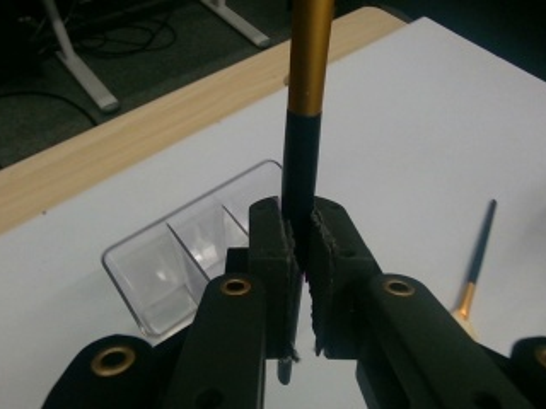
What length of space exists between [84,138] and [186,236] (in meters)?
0.252

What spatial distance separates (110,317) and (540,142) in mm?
486

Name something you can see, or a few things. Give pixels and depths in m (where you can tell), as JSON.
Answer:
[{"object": "black-and-gold stick", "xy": [304, 103], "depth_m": 0.087}, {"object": "clear divided organizer", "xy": [181, 256]}]

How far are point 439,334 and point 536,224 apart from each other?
385mm

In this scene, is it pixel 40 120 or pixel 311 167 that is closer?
pixel 311 167

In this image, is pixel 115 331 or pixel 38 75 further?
pixel 38 75

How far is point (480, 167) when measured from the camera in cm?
40.4

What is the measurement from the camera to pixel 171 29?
163.5cm

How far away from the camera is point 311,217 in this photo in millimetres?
104

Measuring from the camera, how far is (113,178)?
0.363 meters

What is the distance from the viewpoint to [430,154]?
41.1 centimetres

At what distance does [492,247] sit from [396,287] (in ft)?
1.080

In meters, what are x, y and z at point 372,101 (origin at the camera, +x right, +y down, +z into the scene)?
(0.120, -0.125, 0.452)

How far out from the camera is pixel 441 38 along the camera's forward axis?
21.19 inches

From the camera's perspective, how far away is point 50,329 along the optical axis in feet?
0.916

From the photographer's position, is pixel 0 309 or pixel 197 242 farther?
pixel 0 309

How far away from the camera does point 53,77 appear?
143.2 centimetres

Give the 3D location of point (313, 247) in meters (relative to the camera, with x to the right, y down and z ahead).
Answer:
(0.011, 0.012, 0.100)
